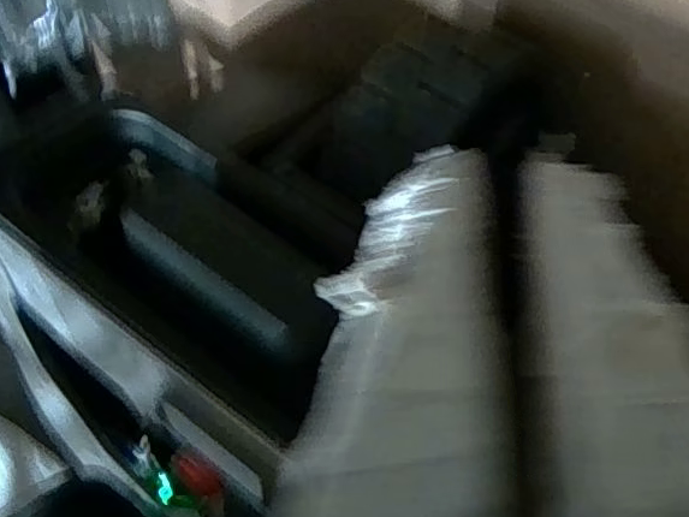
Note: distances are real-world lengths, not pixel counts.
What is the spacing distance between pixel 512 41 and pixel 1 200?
0.235 metres

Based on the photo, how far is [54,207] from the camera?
0.319m

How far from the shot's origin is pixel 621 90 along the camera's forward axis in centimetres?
38.4

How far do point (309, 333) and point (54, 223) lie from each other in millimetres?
111

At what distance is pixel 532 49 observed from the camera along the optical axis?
36.7 cm

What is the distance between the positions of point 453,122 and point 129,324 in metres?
0.158

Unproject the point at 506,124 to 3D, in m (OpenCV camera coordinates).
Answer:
(0.077, -0.064, 0.362)

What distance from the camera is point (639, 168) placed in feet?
1.339

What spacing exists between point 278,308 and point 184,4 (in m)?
0.410

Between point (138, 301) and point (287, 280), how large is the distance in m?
0.056

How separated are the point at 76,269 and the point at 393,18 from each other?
0.262 metres

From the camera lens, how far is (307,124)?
372 mm

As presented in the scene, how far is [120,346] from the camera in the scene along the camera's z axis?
0.294 metres

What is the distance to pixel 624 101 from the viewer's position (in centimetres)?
38.7

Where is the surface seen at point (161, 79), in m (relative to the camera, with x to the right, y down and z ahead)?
(-0.163, -0.162, 0.720)

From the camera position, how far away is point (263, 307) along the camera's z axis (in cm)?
27.9

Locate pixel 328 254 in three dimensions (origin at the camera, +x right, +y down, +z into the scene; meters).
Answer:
(-0.005, -0.002, 0.311)

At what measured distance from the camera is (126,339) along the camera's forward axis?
0.286 m
